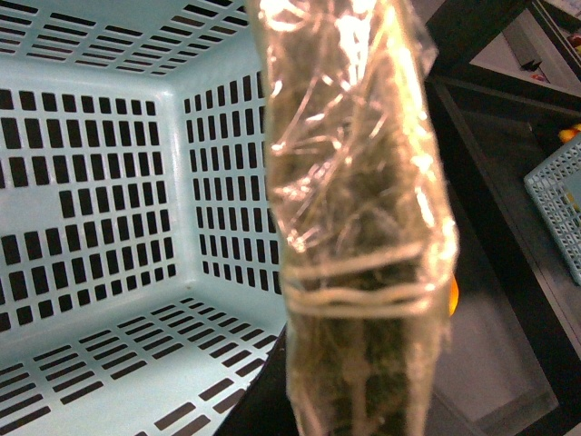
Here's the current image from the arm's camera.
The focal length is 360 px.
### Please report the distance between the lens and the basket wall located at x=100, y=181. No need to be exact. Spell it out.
Twenty-nine centimetres.

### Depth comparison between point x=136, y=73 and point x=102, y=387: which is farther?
Point x=136, y=73.

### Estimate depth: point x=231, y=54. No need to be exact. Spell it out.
Twenty-seven centimetres.

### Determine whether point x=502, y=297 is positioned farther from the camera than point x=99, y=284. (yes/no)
Yes.

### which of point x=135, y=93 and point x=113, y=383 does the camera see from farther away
Point x=135, y=93.

